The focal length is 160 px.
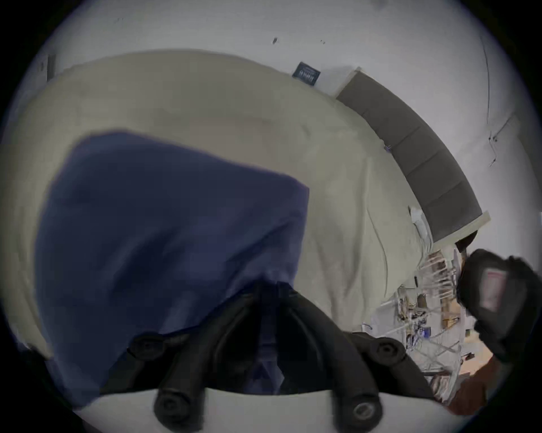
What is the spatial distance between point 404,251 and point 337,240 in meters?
0.272

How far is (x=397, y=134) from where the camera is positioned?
570 mm

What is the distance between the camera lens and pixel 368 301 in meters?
0.196

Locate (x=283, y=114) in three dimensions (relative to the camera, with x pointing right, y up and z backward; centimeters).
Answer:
(2.7, 22.3, -30.2)

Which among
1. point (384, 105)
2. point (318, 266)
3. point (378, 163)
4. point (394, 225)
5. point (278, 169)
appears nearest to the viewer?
point (318, 266)

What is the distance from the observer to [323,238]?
200mm

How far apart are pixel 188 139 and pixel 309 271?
213mm

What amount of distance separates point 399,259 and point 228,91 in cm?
53.1

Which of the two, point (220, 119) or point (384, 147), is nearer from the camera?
point (220, 119)

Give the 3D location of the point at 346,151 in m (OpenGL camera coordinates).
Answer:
(0.194, 0.171, -0.363)

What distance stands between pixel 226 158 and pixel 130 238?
0.132m

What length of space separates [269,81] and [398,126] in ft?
2.176

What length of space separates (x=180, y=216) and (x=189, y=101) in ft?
0.684

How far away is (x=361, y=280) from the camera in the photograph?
0.203m

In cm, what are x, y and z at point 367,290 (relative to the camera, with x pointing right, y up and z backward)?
(14.8, -11.3, -20.2)

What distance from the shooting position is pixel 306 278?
0.171 m

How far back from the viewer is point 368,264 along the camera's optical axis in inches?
8.79

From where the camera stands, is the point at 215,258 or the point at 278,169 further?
the point at 278,169

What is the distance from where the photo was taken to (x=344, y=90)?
829mm

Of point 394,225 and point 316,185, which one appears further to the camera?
point 394,225

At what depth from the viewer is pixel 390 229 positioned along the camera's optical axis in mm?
308

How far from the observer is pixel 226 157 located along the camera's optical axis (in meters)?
0.177

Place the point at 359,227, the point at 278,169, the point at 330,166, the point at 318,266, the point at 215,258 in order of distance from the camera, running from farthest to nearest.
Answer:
1. the point at 330,166
2. the point at 359,227
3. the point at 278,169
4. the point at 318,266
5. the point at 215,258
